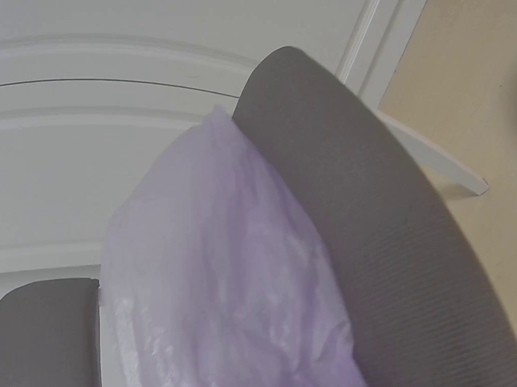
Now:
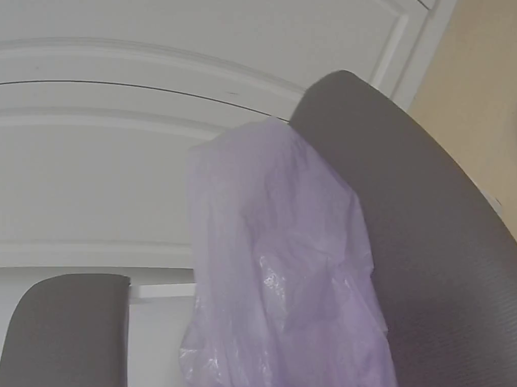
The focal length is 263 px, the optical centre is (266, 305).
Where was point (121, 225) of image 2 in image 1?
[92, 223]
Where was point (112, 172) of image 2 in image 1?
[77, 169]
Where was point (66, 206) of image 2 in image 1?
[35, 208]
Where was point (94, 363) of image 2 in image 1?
[68, 369]
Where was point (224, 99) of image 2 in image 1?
[187, 84]
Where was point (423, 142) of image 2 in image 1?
[370, 130]
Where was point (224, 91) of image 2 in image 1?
[186, 76]
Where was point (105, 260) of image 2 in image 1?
[79, 258]
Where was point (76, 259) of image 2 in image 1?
[51, 260]
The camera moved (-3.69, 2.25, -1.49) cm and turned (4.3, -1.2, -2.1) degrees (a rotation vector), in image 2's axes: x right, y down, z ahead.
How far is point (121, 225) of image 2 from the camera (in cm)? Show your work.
In image 1: (92, 223)
Lens distortion: too large to triangulate
Depth ≈ 51.2 cm
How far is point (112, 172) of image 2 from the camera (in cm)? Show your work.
In image 1: (77, 169)
Lens distortion: too large to triangulate
Depth ≈ 42.7 cm
